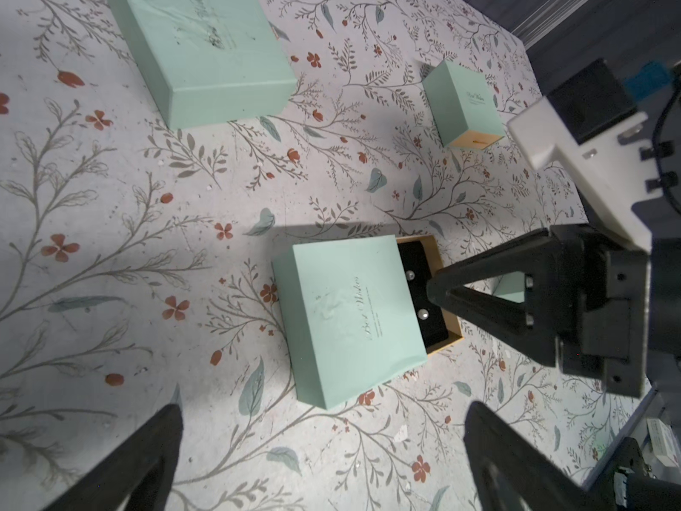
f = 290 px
* **width across the mint-green cardboard jewelry box at x=345, y=302:** 4 inches
* **the mint-green cardboard jewelry box at x=345, y=302 depth:** 7 inches
